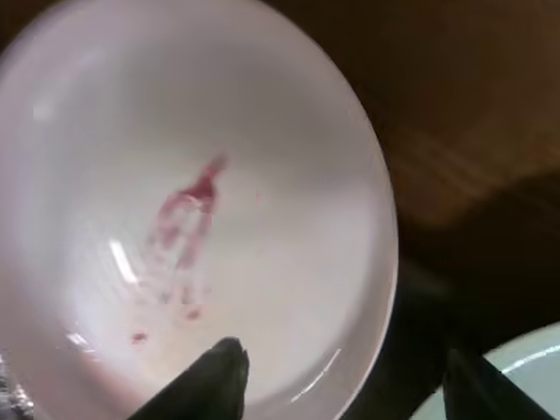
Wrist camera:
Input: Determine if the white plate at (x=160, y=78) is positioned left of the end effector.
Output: yep
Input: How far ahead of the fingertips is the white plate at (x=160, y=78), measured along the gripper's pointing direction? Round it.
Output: 15 cm
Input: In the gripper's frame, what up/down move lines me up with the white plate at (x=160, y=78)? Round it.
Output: 3 cm up
